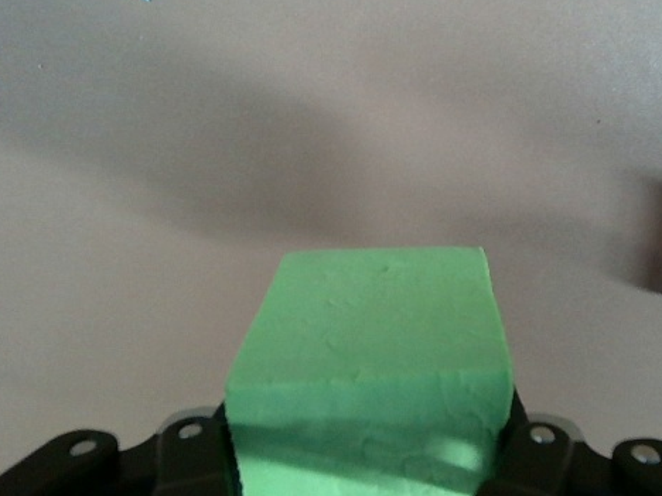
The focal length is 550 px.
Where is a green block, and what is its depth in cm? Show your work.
Pixel: (371, 379)
Opposite edges: (227, 385), (512, 385)
Size in the image = 512 - 227 = 285 px
Actual size ≈ 5.8 cm
Distance = focal length · actual size / size in the image = 550 · 5.8 / 285 = 11.2 cm
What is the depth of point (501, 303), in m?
0.290
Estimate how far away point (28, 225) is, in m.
0.274
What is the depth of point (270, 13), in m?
0.236
